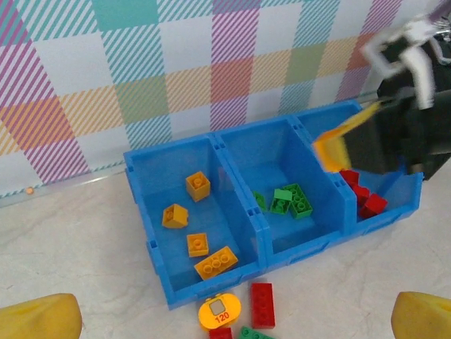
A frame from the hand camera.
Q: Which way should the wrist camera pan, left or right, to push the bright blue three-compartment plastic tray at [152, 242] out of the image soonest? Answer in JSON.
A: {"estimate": "right"}
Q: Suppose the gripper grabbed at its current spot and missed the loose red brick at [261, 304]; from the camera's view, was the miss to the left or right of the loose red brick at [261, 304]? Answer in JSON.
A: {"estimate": "left"}
